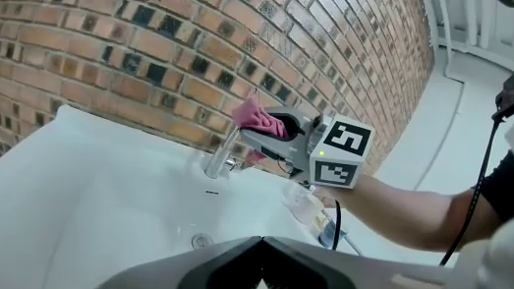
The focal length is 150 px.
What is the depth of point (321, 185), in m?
0.22
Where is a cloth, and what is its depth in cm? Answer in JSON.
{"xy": [249, 116], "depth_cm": 22.9}
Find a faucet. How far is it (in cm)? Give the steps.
Location: (220, 159)
Edges: (218, 148), (237, 162)
Apparent size = √((237 − 218)² + (162 − 148)²) = 24 px
True size ≈ 7.3 cm
Depth = focal length × true size / apparent size = 150 × 7.3 / 24 = 45.6 cm
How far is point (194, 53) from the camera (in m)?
0.32
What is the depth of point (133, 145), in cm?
34.9
